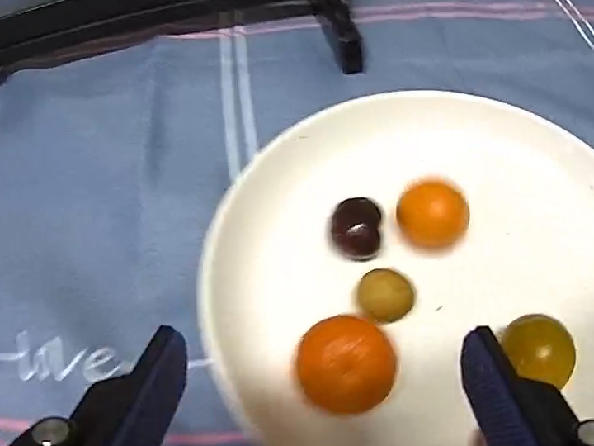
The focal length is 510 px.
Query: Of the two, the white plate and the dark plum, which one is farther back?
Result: the white plate
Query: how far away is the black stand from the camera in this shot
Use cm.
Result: approximately 35.9 cm
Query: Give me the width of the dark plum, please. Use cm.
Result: approximately 2.6 cm
